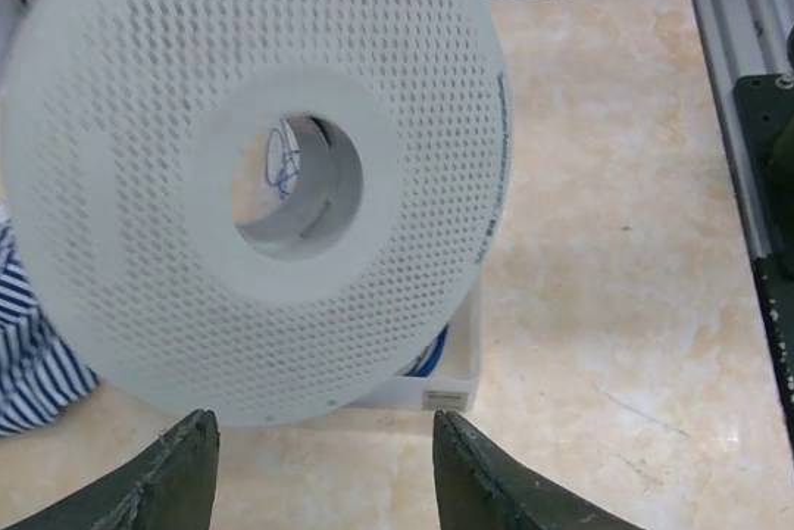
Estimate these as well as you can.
> The pale round spool never gets reached by a sideways scan starting at the image centre if the scan goes which way, left or right?
right
> If the camera pans steadily, which direction, right or left, keeps the pale round spool in view the longest?
left
